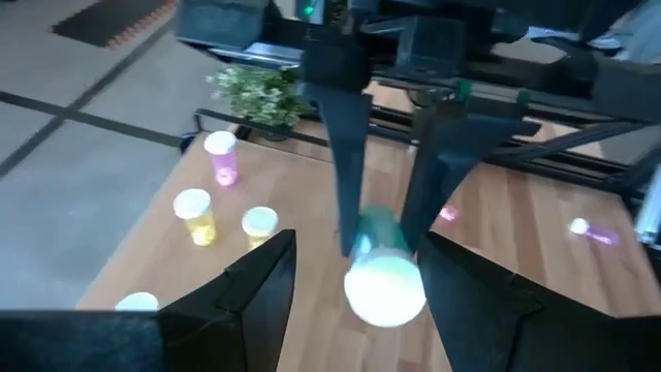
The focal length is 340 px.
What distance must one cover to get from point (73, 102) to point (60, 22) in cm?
87.1

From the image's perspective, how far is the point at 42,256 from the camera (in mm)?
1251

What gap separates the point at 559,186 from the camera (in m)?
0.634

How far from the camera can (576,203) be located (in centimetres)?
61.3

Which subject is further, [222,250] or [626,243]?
[626,243]

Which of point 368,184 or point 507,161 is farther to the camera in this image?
point 507,161

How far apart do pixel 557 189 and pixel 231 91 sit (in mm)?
607

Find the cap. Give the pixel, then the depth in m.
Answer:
(384, 289), 0.120 m

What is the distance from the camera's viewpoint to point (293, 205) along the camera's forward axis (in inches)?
14.43

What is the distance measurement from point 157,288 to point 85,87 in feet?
6.763

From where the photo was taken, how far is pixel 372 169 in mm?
608

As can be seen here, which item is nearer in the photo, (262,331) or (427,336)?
(262,331)

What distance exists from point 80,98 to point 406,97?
186.0 centimetres

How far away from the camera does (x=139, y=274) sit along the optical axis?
0.989ft

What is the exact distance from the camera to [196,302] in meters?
0.061

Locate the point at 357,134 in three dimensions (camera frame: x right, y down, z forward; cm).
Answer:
(1.0, -2.2, 13.5)

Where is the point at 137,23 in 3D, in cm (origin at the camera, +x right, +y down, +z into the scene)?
(-132.9, -112.9, 226.0)

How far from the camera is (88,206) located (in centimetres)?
139.9
